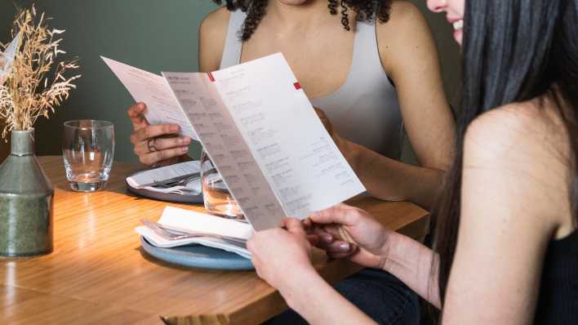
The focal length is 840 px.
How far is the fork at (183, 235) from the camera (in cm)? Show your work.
Edge pixels: (136, 228), (245, 247)
Real span ≈ 17.9 cm
Span in the image = √((245 − 136)² + (247 − 228)²) = 111 px
Distance = focal length × real span / span in the image = 840 × 17.9 / 111 = 135.5 cm
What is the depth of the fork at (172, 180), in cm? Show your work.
Edge pixels: (151, 186), (200, 175)
Real span ≈ 10.6 cm
Span in the image = √((200 − 151)² + (186 − 175)²) = 50 px
Distance = focal length × real span / span in the image = 840 × 10.6 / 50 = 178.1 cm
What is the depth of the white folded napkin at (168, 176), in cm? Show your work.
Edge pixels: (127, 184), (200, 169)
Real span ≈ 16.1 cm
Span in the image = √((200 − 127)² + (184 − 169)²) = 75 px
Distance = focal length × real span / span in the image = 840 × 16.1 / 75 = 180.3 cm
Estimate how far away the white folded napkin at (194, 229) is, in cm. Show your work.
Edge pixels: (136, 227), (246, 241)
Real span ≈ 19.0 cm
Span in the image = √((246 − 136)² + (241 − 227)²) = 111 px
Distance = focal length × real span / span in the image = 840 × 19.0 / 111 = 143.8 cm
